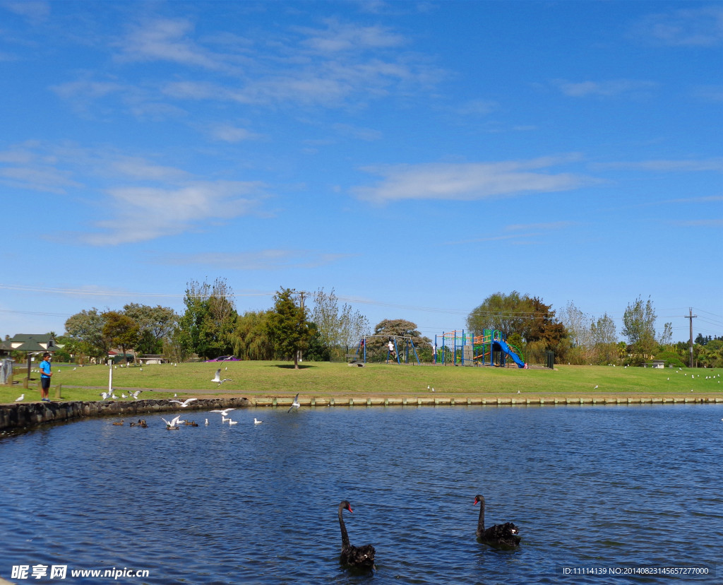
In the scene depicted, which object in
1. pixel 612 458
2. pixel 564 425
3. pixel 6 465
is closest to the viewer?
pixel 6 465

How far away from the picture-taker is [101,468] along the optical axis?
76.9 feet

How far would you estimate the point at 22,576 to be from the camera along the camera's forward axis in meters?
12.7

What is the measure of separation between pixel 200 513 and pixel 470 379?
52.6 meters

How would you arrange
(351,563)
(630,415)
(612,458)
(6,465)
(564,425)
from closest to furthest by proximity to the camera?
(351,563) < (6,465) < (612,458) < (564,425) < (630,415)

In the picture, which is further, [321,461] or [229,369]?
[229,369]

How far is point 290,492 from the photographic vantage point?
21.1 m

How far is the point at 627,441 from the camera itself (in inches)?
1337

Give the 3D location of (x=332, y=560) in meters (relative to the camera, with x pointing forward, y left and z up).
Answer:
(14.68, 0.65, -6.14)

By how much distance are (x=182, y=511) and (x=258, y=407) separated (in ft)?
98.0

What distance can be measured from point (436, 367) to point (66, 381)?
135 feet

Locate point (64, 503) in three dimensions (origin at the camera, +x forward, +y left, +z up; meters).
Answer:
(18.44, 8.54, -6.06)

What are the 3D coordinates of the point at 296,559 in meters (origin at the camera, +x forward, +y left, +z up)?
(14.73, 1.50, -6.13)

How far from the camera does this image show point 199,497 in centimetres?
1995

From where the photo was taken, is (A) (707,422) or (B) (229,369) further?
(B) (229,369)

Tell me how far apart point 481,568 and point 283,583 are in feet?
14.6

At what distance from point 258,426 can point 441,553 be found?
23.6 meters

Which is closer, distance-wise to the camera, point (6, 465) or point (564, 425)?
point (6, 465)

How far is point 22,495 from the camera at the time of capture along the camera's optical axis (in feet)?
62.2

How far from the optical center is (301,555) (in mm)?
14984

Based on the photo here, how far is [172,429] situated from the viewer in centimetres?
3519

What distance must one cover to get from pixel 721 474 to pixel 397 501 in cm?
1432

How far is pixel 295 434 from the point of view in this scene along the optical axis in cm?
3391
